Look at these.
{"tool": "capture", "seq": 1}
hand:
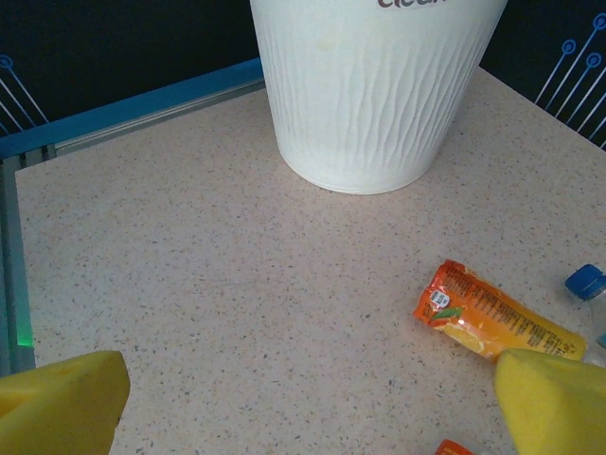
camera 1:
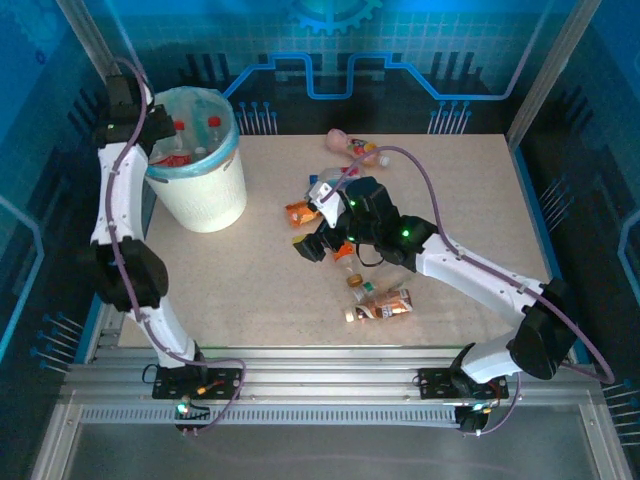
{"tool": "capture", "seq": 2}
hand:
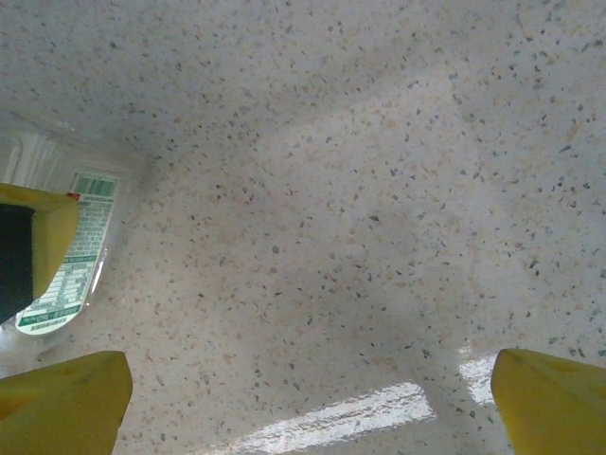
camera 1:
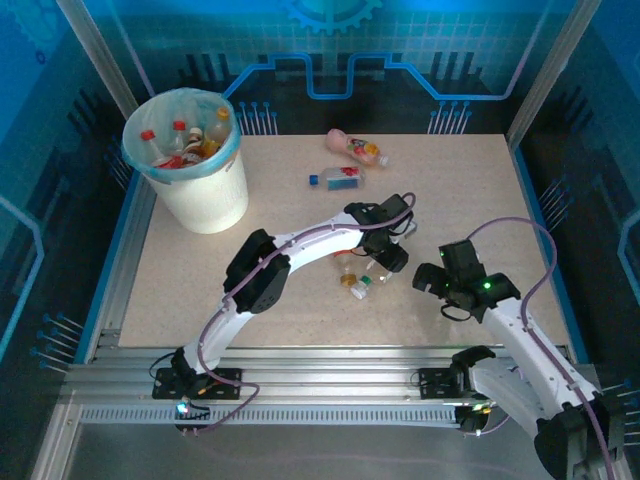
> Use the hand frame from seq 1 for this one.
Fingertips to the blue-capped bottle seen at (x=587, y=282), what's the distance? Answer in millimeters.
353 mm
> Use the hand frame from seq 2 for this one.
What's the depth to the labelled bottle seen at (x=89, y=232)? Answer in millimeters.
167 mm
